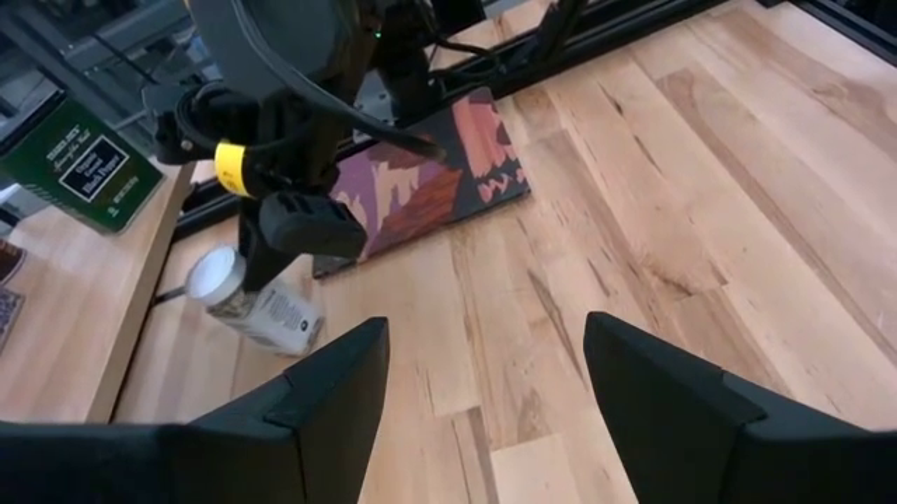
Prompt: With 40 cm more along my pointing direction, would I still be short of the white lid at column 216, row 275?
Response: No

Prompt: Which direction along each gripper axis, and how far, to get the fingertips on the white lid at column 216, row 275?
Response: 17.5 cm to the left, then 6.4 cm down, then 19.5 cm forward

